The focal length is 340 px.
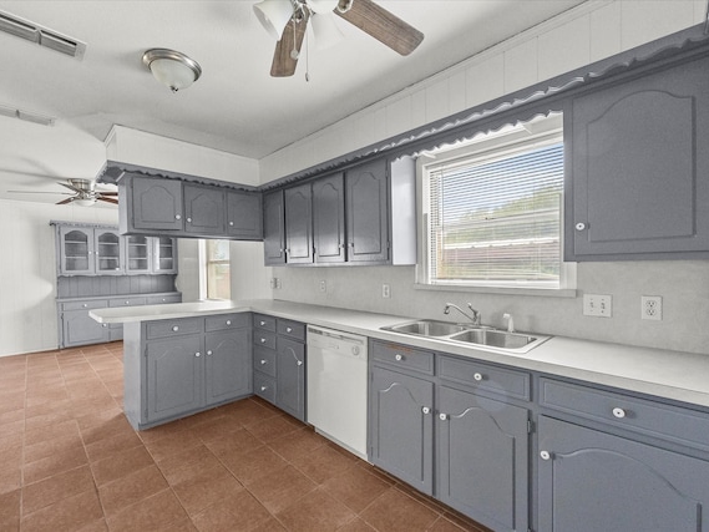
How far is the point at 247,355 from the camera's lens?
11.2 ft

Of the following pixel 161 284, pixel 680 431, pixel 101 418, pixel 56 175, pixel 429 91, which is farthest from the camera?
pixel 161 284

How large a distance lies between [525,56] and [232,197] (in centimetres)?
293

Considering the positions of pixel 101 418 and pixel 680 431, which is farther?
pixel 101 418

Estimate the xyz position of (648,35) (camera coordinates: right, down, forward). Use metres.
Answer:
(1.17, -0.91, 1.35)

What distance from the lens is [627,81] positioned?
4.79 ft

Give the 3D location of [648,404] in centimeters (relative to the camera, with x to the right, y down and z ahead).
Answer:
(105, 50, 122)

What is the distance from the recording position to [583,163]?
156cm

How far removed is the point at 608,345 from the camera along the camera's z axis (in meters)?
1.71

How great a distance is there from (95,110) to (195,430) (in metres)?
2.65

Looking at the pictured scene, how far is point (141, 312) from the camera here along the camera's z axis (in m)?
3.03

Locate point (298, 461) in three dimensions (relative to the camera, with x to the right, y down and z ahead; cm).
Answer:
(-39, 136, 236)

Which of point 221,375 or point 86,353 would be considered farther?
point 86,353

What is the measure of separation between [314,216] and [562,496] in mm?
2601

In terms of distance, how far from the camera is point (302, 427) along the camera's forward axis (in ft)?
9.30

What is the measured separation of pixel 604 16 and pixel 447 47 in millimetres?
715

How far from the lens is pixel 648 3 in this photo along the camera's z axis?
1354mm

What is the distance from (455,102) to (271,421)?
9.31 ft

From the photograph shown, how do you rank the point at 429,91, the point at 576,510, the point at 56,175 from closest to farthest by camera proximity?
the point at 576,510 → the point at 429,91 → the point at 56,175

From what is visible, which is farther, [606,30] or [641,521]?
[606,30]

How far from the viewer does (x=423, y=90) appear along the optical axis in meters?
2.20

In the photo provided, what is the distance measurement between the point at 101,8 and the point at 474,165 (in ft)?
7.37

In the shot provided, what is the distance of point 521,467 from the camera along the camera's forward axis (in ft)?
5.02
